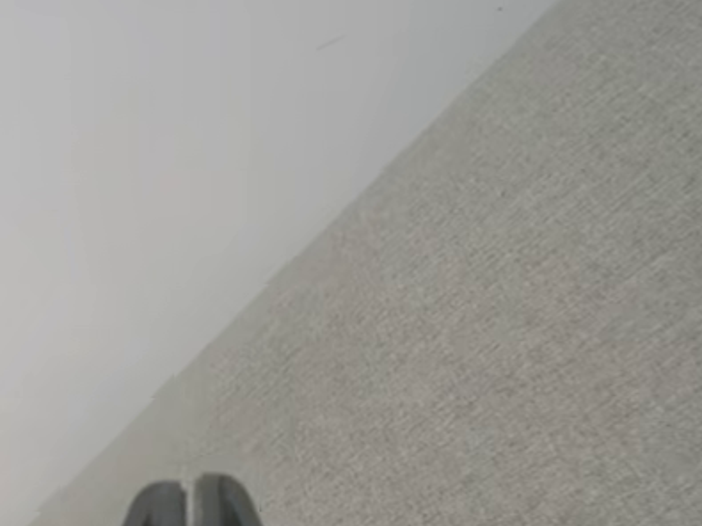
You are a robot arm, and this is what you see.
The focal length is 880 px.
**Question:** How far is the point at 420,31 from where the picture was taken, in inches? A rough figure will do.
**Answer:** 21 inches

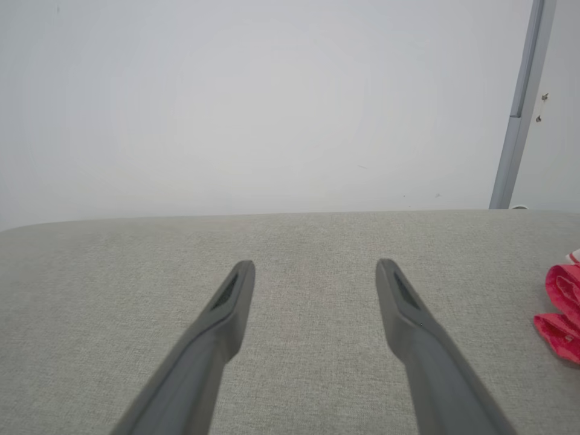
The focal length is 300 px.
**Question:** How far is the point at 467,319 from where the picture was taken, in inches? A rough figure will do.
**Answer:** 9 inches

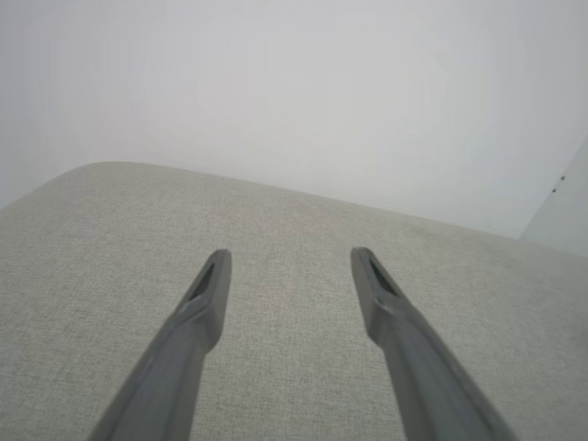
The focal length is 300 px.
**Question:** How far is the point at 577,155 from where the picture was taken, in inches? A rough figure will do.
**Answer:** 28 inches

